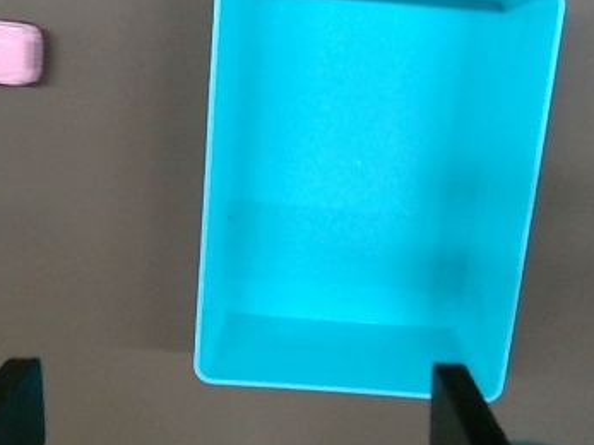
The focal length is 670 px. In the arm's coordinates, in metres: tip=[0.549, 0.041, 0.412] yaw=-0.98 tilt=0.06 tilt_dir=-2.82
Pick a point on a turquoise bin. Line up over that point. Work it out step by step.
Turquoise bin: pixel (379, 98)
Spot straight below the gripper: (276, 123)
Offset right in the image ≈ 0.088 m
Offset up in the image ≈ 0.020 m
Image right, in the arm's axes = (cos(yaw), sin(yaw)) = (cos(-0.98), sin(-0.98)) = (0.557, -0.830)
Image up, in the arm's axes = (-sin(yaw), cos(yaw)) = (0.830, 0.557)
Move = offset right × image right + offset up × image up = 0.088 × (0.557, -0.830) + 0.020 × (0.830, 0.557) = (0.066, -0.062) m
Target = tip + move = (0.549, 0.041) + (0.066, -0.062) = (0.615, -0.021) m
Length of the move = √(0.066² + (-0.062)²) = 0.091 m
Lined up to begin with (within 0.02 m)? 0.091 ≥ 0.02, so no
